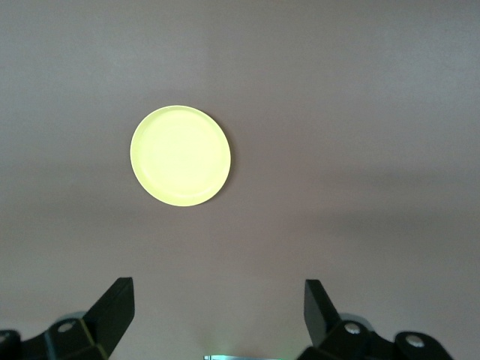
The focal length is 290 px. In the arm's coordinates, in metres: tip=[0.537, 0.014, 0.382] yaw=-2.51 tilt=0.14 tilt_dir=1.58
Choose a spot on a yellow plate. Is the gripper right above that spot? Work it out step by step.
Yellow plate: pixel (178, 149)
Going straight down, the gripper lands at: (250, 166)
Offset right in the image ≈ -0.134 m
Offset up in the image ≈ 0.031 m
Image right, in the arm's axes = (cos(yaw), sin(yaw)) = (cos(-2.51), sin(-2.51)) = (-0.807, -0.590)
Image up, in the arm's axes = (-sin(yaw), cos(yaw)) = (0.590, -0.807)
Move = offset right · image right + offset up · image up = -0.134 · (-0.807, -0.590) + 0.031 · (0.590, -0.807) = (0.126, 0.054) m
Goal = tip + move = (0.537, 0.014) + (0.126, 0.054) = (0.663, 0.068) m
Distance to move = √(0.126² + 0.054²) = 0.137 m
Lined up (within 0.02 m)? 0.137 ≥ 0.02, so no
